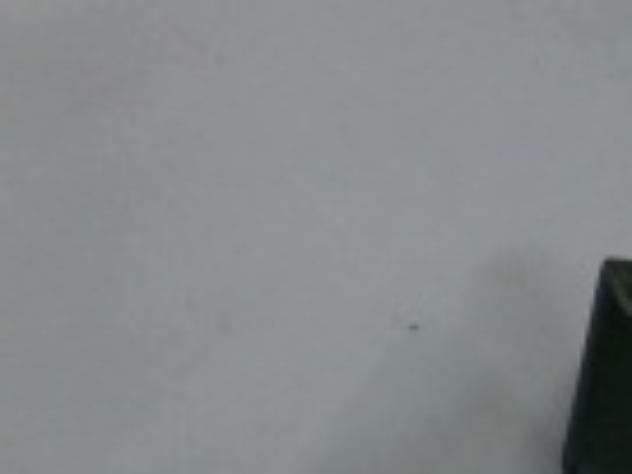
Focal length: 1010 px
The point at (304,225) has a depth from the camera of 4.6 in.
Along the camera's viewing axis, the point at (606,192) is 5.0 in out.
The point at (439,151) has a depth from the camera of 4.9 in.
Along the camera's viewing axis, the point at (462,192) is 4.9 in out.
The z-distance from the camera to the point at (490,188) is 4.9 in.
